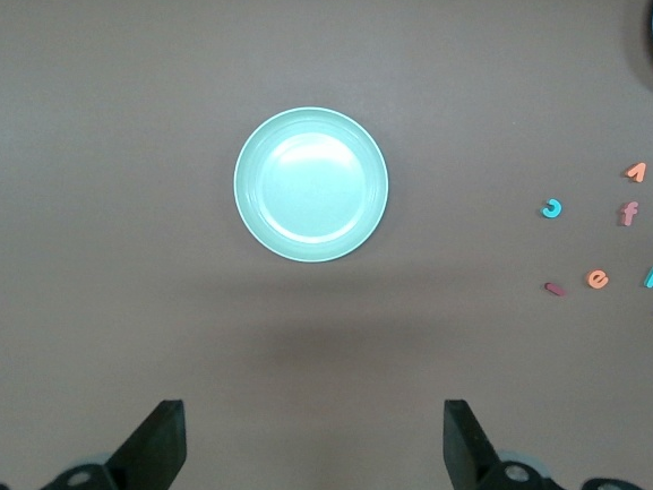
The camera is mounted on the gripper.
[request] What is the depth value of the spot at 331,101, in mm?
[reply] 572 millimetres
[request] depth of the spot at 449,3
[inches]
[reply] 21.6 inches
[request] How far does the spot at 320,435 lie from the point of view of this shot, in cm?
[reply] 64.0 centimetres
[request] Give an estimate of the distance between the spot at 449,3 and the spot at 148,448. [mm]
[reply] 597 millimetres
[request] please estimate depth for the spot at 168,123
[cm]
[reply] 58.2 centimetres
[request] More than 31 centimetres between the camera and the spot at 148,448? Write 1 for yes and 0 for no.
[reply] 0
